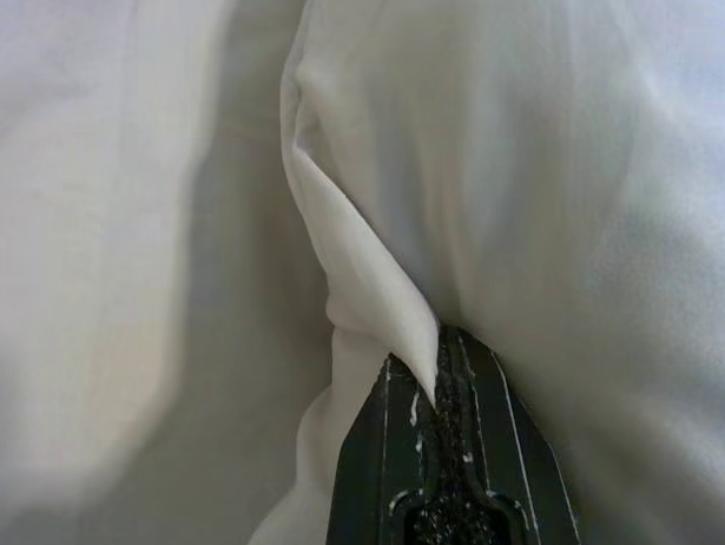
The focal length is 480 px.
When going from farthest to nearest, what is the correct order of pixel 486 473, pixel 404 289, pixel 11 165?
1. pixel 11 165
2. pixel 404 289
3. pixel 486 473

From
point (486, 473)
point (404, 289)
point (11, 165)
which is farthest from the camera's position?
point (11, 165)

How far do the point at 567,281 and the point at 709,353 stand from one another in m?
0.021

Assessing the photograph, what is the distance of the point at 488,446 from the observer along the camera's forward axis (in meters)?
0.069

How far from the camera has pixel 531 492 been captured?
0.064 m

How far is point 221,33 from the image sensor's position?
229 millimetres

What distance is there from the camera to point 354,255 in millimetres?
102

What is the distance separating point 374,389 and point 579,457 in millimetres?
36

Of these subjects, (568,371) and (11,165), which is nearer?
(568,371)

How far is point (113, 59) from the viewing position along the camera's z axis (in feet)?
0.669

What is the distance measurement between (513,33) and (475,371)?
0.059 m

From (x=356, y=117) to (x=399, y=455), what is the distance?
0.242 feet

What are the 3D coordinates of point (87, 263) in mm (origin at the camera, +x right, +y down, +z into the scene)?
(-101, -3, 177)

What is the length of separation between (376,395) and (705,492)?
4.8 centimetres

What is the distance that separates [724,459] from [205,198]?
188 mm

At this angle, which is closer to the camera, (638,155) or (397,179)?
(638,155)

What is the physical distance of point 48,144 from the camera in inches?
6.94

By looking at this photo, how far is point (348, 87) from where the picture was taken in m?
0.112

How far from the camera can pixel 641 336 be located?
0.223ft

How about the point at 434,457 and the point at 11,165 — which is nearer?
the point at 434,457

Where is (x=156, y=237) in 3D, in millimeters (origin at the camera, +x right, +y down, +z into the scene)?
(-82, -14, 191)

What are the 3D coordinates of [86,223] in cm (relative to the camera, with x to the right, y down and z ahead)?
(-10.1, -1.8, 17.6)

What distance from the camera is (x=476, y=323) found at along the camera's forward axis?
94 millimetres
